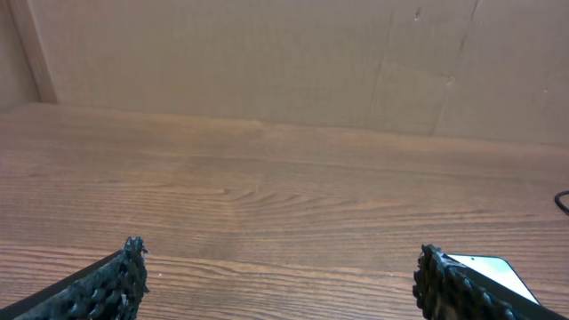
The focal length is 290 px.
**Question:** What lateral offset separates the phone from the gripper's fingertips? In inches, please. Roughly is fine. Use a full sentence.
**Answer:** The lateral shift required before the jaws line up with the phone is 9 inches to the right.

**Question:** What vertical correction in the tool frame aligns the tool tip with the phone? In inches, please. Roughly is fine. Use a full sentence.
**Answer:** The TCP, moving up or down in the tool frame to center on the phone, needs to go 6 inches down.

**Question:** In the direction the fingers point, how far is the phone ahead of the jaws? In inches, please. Roughly is fine. Use a full sentence.
**Answer:** The axial distance from the jaws to the phone is 6 inches.

